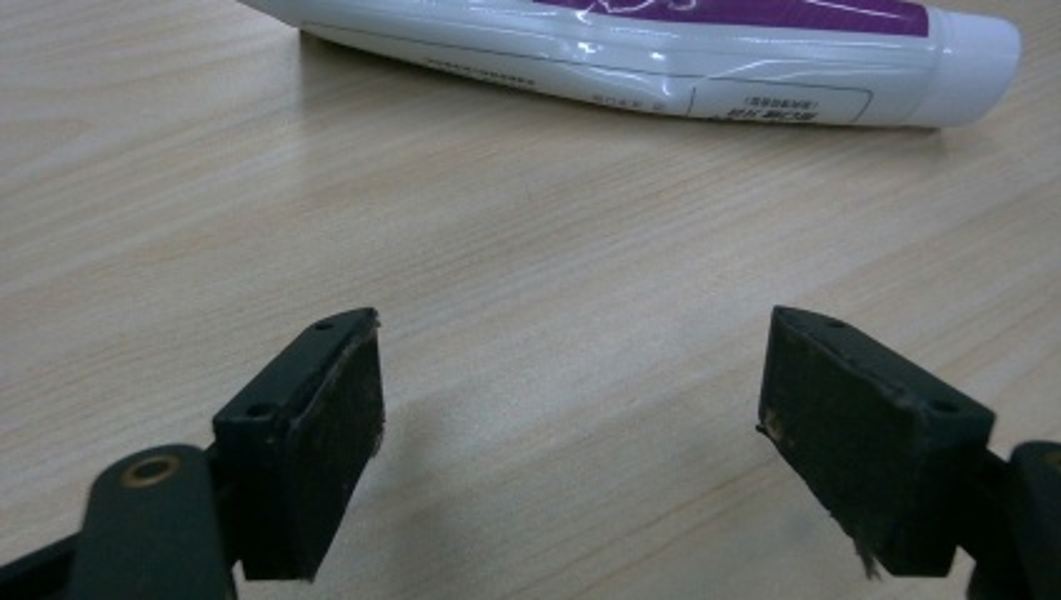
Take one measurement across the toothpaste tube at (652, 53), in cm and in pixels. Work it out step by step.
True size ≈ 18.6 cm
Opposite edges: (332, 41), (1017, 68)
Apparent size = sqrt((1017 - 332)^2 + (68 - 41)^2) = 686 px
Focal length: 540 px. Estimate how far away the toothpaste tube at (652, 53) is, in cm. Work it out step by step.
Distance = focal length * true size / apparent size = 540 * 18.6 / 686 = 14.6 cm
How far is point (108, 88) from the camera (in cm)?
15.9
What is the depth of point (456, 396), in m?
0.121
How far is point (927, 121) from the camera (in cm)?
15.2
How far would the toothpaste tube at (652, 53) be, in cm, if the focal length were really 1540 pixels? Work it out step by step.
Distance = focal length * true size / apparent size = 1540 * 18.6 / 686 = 41.8 cm
